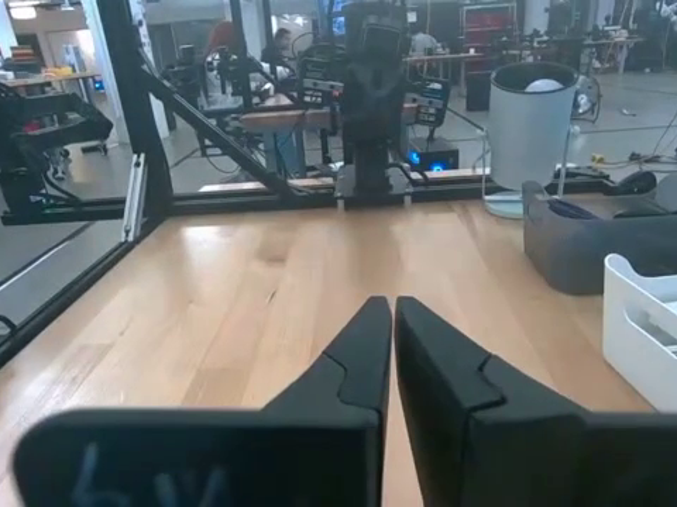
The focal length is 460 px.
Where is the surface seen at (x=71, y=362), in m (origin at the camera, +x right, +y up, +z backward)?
(-0.237, -0.097, -0.405)

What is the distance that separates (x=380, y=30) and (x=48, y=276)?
521mm

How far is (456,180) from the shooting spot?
78.5cm

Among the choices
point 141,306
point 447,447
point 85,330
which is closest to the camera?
point 447,447

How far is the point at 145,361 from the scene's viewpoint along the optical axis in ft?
1.31

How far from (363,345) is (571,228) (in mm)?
410

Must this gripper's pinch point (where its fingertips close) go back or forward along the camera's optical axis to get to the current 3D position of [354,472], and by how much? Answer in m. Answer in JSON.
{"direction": "back", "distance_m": 0.074}

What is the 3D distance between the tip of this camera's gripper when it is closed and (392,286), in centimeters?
38.7

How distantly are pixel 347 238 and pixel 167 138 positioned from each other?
1.220 feet

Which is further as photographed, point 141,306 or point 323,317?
point 141,306

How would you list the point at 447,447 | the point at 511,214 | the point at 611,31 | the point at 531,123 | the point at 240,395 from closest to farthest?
the point at 447,447 → the point at 240,395 → the point at 531,123 → the point at 511,214 → the point at 611,31

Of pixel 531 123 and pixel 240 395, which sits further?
pixel 531 123

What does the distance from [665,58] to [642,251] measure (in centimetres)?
421.8

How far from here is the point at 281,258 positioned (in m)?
0.59

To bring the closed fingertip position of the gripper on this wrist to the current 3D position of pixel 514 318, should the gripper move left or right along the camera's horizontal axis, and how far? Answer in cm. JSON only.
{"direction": "right", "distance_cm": 15.0}

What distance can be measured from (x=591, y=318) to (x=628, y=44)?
4.16 m

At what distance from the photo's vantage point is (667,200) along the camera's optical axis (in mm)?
538

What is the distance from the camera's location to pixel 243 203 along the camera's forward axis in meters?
0.77

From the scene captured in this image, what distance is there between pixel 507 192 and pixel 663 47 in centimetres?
399.0

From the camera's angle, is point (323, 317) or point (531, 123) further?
point (531, 123)

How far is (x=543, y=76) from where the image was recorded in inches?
23.95

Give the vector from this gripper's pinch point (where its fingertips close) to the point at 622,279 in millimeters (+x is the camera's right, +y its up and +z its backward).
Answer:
(186, 0, -205)

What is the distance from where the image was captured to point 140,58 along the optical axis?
675mm

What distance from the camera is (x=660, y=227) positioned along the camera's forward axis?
412mm

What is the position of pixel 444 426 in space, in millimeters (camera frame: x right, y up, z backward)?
(16, -26, -69)

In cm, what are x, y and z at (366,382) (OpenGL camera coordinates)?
(0.4, -1.9, -6.8)

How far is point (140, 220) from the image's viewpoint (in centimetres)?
71.2
